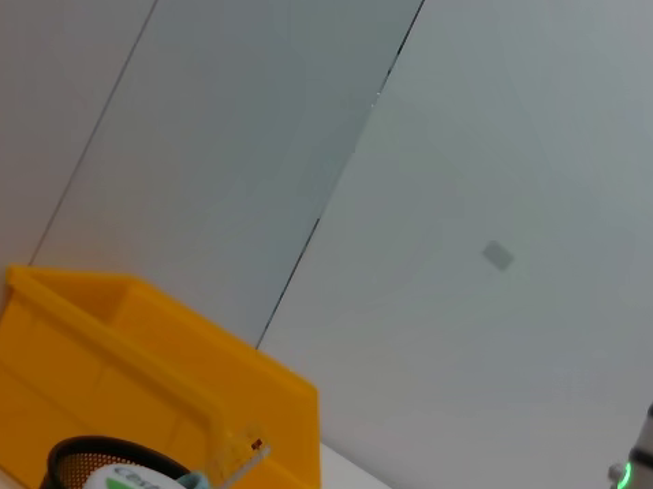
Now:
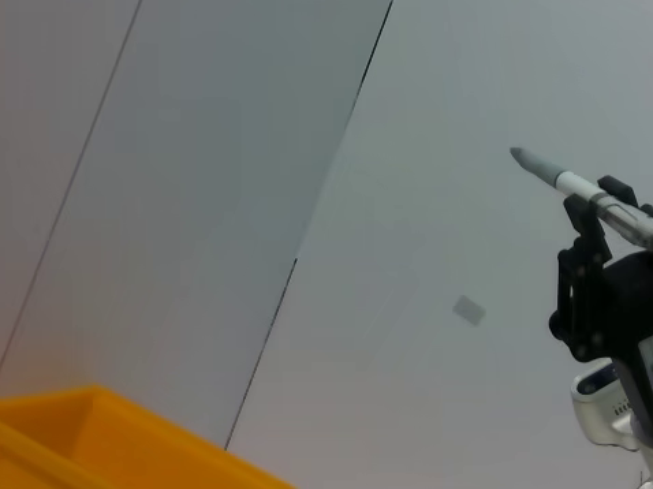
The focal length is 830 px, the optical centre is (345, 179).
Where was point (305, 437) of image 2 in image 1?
[325, 364]
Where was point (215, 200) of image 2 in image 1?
[259, 113]
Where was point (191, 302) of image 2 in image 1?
[228, 212]
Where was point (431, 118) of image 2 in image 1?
[478, 63]
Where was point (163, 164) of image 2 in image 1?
[213, 66]
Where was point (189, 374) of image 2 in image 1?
[219, 285]
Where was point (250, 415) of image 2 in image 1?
[274, 338]
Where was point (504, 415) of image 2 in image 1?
[523, 360]
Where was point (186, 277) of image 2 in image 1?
[225, 186]
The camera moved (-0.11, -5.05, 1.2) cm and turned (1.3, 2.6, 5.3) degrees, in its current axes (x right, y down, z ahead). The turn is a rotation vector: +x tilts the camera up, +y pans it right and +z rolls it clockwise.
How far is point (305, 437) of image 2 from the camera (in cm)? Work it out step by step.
In image 1: (325, 364)
Lens distortion: small
With the camera's turn undone = (325, 364) rotated by (-1.3, -2.6, -5.3) degrees = (305, 387)
Shift in y = 387 - 437 = -50 px
Pixels from centre = 387 - 179 = 208 px
Depth = (focal length · move down - pixels from centre · move ahead) / shift = (830 · (-5.05) - 208 · 1.2) / (-50) = (-4191.5 - 249.6) / (-50) = -4441.1 / (-50) = 88.8 cm
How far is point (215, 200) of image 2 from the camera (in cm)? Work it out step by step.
In image 1: (259, 113)
Lens distortion: small
With the camera's turn undone = (259, 113) rotated by (-1.3, -2.6, -5.3) degrees = (216, 142)
Shift in y = 142 - 200 = -58 px
Pixels from centre = 142 - 179 = -37 px
Depth = (focal length · move down - pixels from centre · move ahead) / shift = (830 · (-5.05) - (-37) · 1.2) / (-58) = (-4191.5 - (-44.4)) / (-58) = -4147.1 / (-58) = 71.5 cm
